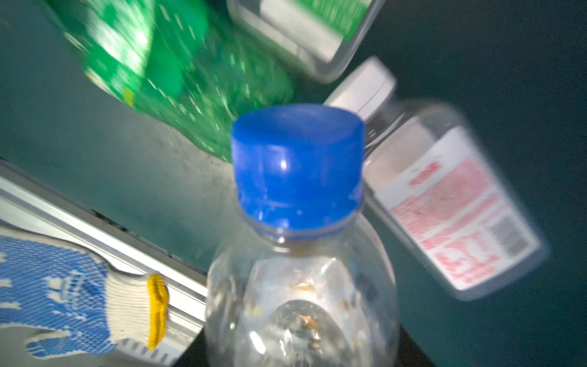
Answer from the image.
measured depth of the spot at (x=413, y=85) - 14.0 centimetres
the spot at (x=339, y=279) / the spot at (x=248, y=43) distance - 10.4 centimetres
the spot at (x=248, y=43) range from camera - 10.2 centimetres
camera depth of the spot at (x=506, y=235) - 12.1 centimetres
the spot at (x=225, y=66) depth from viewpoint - 10.2 centimetres
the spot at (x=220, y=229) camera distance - 17.8 centimetres
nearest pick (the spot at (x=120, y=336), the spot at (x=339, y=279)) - the spot at (x=339, y=279)
